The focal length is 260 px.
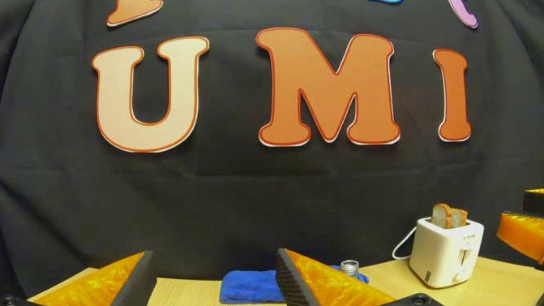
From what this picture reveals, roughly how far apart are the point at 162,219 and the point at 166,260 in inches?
5.28

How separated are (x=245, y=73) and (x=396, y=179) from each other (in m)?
0.482

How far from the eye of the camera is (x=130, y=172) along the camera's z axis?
0.550 m

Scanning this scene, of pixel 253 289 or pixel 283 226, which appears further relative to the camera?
pixel 283 226

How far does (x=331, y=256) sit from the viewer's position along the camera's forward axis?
2.083 feet

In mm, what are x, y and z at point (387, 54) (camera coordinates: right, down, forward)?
(319, -279, 589)

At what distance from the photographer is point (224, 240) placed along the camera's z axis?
0.596 meters

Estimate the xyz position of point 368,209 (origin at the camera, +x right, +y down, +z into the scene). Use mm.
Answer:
(254, 162, 623)

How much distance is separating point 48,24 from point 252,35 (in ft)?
2.111

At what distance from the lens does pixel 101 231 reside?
1.774ft

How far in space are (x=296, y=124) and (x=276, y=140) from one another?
0.061 meters

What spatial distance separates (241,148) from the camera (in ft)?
1.898

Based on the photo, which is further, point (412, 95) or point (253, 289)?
point (412, 95)

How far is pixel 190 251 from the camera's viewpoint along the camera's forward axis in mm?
588

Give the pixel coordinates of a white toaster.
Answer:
[447,240]

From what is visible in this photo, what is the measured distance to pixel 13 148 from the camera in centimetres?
43.8

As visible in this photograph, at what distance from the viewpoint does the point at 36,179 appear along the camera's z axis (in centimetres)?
47.1
